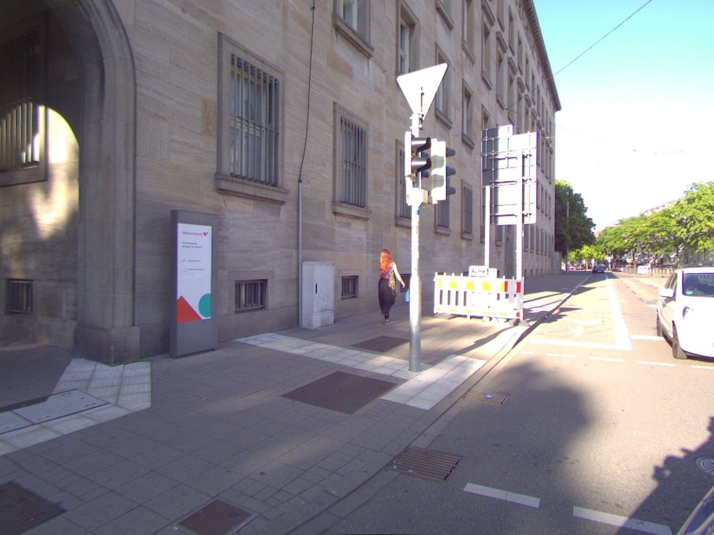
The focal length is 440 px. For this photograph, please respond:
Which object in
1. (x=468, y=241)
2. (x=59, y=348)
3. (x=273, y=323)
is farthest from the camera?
(x=468, y=241)

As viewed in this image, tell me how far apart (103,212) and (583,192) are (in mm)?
75925

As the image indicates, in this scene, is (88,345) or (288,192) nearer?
(88,345)

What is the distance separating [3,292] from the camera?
24.0 ft

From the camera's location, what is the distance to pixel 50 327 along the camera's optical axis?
660 cm

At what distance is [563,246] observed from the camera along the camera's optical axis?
67.2m

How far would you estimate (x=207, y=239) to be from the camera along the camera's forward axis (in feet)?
21.3

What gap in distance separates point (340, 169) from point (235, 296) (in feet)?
12.9

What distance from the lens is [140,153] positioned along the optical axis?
5.98m

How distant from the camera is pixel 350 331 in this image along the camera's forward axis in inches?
337

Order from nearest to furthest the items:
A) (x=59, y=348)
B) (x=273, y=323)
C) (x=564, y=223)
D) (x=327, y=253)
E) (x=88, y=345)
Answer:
(x=88, y=345) → (x=59, y=348) → (x=273, y=323) → (x=327, y=253) → (x=564, y=223)

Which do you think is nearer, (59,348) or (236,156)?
(59,348)

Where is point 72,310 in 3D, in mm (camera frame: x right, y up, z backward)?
(-3938, -577, -6336)

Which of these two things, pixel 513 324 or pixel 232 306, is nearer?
pixel 232 306

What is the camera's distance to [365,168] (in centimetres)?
1117

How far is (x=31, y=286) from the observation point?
7.03 meters

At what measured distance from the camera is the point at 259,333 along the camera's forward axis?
783 cm

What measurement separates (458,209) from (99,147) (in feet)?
48.0

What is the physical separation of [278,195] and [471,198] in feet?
43.6

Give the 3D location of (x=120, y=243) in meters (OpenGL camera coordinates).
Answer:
(-2.98, 0.30, -5.73)

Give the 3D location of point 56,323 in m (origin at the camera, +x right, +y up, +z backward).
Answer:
(-4.29, -0.76, -6.54)

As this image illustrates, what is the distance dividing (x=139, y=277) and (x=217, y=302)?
1.10 metres

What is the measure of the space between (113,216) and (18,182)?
2573mm
